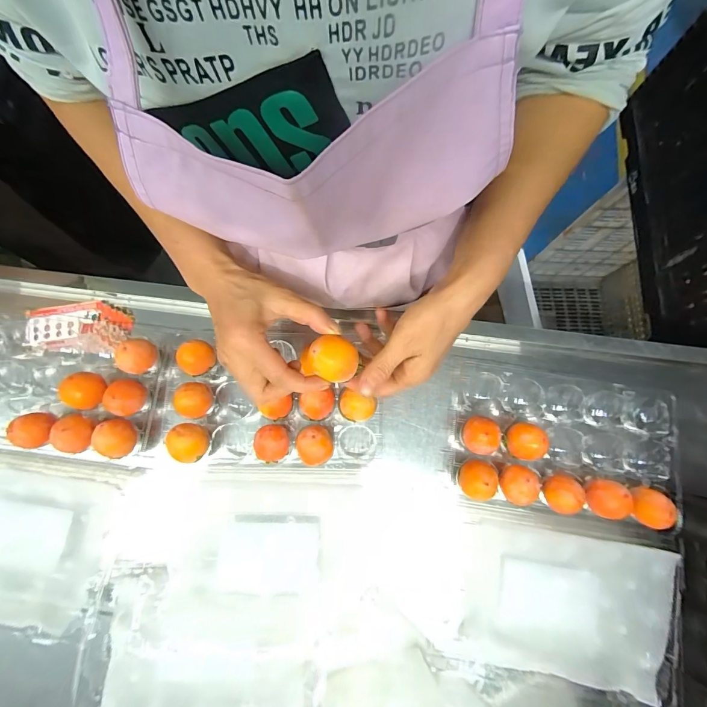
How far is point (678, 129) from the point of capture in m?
0.630

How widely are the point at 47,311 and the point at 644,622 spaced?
28.98 inches

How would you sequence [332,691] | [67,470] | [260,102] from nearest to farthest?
1. [260,102]
2. [332,691]
3. [67,470]

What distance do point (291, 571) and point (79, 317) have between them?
0.381 meters

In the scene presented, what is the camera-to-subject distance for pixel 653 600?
34.6cm

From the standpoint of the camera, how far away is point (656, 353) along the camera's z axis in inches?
15.83

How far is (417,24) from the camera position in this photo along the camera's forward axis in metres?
0.150

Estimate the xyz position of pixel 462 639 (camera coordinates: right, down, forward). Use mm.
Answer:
(112, 293, 353)

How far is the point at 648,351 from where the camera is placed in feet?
1.307

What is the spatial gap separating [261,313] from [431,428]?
0.788 ft

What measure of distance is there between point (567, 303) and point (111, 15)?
1.436 m

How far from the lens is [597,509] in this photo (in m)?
0.350

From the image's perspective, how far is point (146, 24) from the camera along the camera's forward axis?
0.514 ft

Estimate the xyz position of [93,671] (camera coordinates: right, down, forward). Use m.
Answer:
(-0.253, 0.309, 0.335)

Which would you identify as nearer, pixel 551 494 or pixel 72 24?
pixel 72 24

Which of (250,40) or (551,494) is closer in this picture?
(250,40)

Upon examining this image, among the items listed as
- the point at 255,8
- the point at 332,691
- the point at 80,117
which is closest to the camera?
the point at 255,8

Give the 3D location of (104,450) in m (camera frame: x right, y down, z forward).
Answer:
(-0.251, 0.098, 0.348)

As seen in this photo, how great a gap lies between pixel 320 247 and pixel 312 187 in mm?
60

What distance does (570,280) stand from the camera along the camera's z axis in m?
1.249

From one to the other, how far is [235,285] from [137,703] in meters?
0.414

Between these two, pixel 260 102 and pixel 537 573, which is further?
pixel 537 573

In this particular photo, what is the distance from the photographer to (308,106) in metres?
0.186
